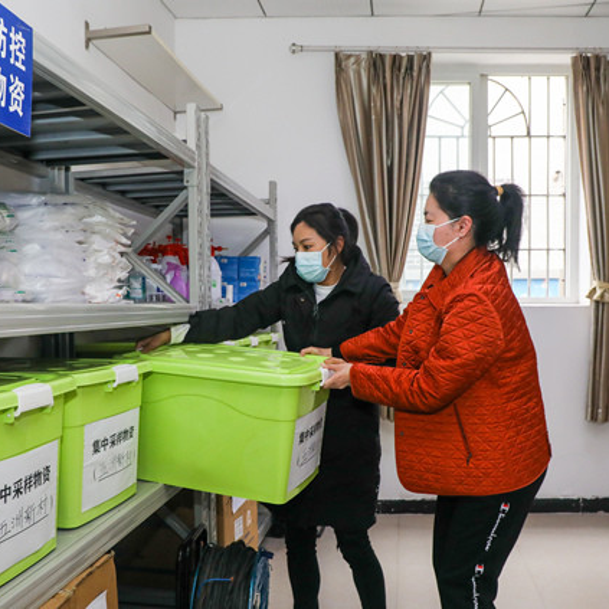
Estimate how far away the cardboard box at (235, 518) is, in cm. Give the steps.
Endpoints: (224, 495), (224, 545)
Actual size ≈ 17.7 cm
Size in pixels = 545 − 495 = 50 px
Focal length ≈ 650 px
Distance = focal length × actual size ÷ size in pixels = 650 × 17.7 ÷ 50 = 230.1 cm
